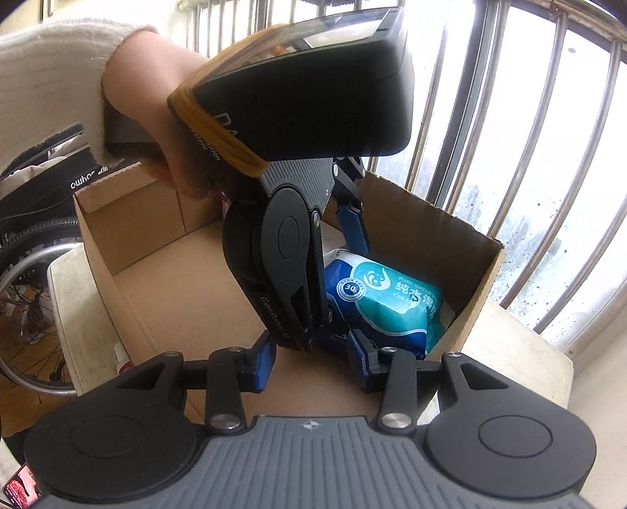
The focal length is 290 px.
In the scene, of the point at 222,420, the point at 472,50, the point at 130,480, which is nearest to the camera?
the point at 130,480

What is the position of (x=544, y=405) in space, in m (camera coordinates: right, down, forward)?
(0.057, 0.035, 0.050)

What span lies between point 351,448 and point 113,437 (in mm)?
51

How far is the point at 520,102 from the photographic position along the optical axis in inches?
13.35

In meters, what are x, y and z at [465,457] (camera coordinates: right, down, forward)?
(0.028, 0.037, 0.042)

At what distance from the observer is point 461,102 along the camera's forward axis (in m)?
0.405

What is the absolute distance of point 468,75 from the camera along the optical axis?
0.365 meters

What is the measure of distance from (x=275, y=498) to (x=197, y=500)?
1.3 cm

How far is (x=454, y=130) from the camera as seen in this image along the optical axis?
447mm

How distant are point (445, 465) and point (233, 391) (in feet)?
0.177

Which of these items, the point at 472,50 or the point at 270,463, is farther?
the point at 472,50

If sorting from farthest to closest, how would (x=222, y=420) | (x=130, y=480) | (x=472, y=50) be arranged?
1. (x=472, y=50)
2. (x=222, y=420)
3. (x=130, y=480)

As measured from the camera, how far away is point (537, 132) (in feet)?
1.141

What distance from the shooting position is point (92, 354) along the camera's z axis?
0.276 metres

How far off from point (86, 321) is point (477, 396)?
449 mm

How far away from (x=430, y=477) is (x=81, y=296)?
19.27 inches

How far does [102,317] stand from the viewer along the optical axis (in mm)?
313

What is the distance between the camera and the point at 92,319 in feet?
1.016

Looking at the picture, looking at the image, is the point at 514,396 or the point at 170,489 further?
the point at 514,396

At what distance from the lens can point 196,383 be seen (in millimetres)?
84

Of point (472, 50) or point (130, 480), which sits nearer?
point (130, 480)

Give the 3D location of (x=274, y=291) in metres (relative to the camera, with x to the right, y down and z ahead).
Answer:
(-0.019, 0.009, 0.117)

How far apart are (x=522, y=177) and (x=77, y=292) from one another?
0.790 meters
